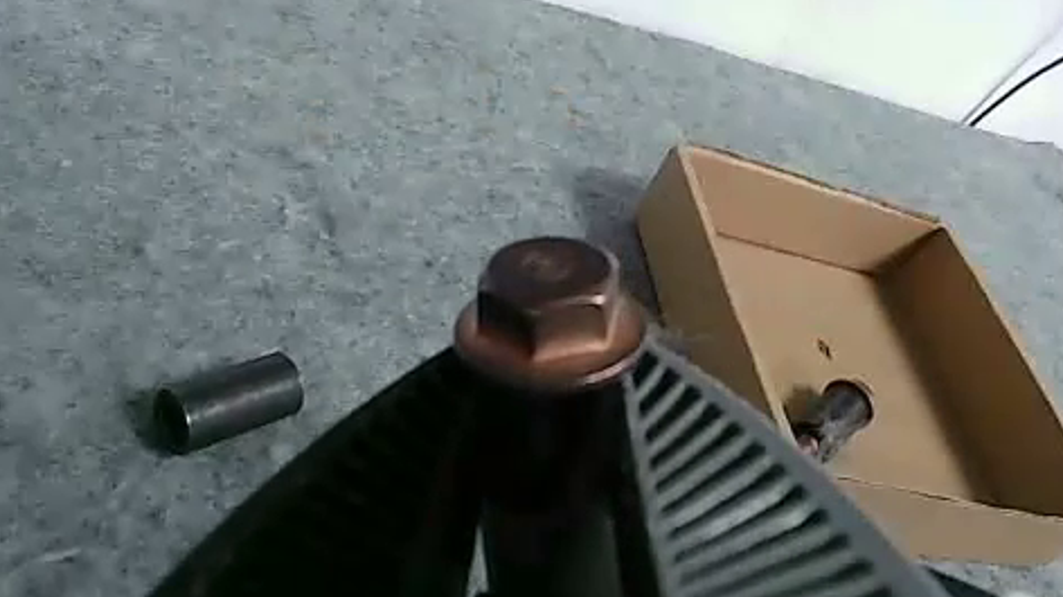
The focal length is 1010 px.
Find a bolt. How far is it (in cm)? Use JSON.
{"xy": [548, 305], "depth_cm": 10.7}
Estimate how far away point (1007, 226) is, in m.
0.610
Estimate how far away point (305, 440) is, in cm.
27.6
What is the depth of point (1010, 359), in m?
0.417
